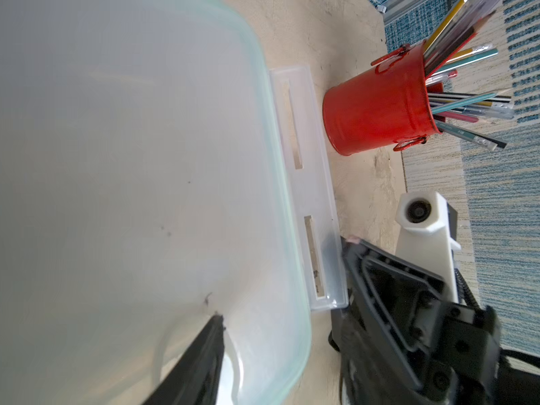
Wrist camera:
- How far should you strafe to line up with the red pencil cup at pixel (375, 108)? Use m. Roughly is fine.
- Measured left/right from the fingertips, the red pencil cup at pixel (375, 108) sits 0.10m to the right.
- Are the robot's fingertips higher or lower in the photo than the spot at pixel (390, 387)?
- In the photo, the robot's fingertips appear higher than the spot at pixel (390, 387).
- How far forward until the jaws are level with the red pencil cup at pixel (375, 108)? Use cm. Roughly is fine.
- Counting only the direction the gripper points, the red pencil cup at pixel (375, 108) is ahead of the jaw tips by 20cm.
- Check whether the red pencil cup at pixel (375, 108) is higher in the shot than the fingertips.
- Yes.
